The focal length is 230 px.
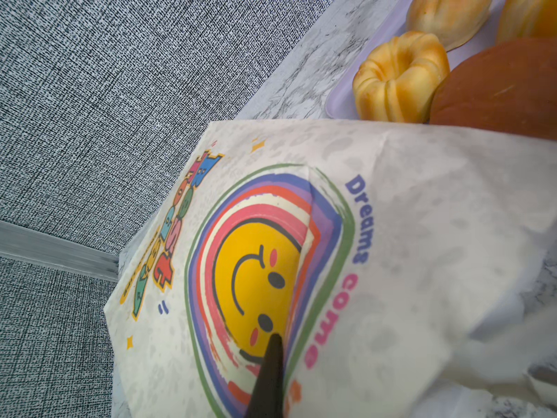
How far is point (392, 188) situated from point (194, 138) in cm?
51.3

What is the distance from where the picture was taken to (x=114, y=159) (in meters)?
0.475

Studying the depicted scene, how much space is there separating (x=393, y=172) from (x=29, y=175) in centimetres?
60.5

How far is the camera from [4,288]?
16.03 inches

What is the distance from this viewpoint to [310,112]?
34.3cm

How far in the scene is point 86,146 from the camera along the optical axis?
44.2cm

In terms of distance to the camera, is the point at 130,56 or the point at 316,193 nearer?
the point at 316,193

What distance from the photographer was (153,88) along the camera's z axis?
44.0 centimetres

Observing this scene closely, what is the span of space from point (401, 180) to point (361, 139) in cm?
2.8

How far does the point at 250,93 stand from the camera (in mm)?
512

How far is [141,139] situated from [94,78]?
0.114m

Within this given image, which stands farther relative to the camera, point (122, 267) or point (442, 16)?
point (122, 267)

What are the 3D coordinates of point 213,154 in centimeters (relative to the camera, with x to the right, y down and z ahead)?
(-5.0, -3.9, 18.1)

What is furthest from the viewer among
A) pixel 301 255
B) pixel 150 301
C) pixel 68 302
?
pixel 68 302

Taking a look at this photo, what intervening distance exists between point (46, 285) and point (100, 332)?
135 mm

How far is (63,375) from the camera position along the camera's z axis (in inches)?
15.11

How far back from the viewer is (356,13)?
0.376 meters

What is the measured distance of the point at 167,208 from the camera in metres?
0.195

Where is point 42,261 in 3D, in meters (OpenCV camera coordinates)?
(-0.485, 0.100, 0.476)

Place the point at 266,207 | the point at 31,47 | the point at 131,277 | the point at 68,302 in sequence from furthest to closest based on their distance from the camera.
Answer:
1. the point at 68,302
2. the point at 31,47
3. the point at 131,277
4. the point at 266,207

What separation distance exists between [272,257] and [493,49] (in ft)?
0.697

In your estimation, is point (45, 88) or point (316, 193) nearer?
point (316, 193)

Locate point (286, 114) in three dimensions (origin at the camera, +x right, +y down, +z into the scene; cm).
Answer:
(1.4, -14.3, 38.1)
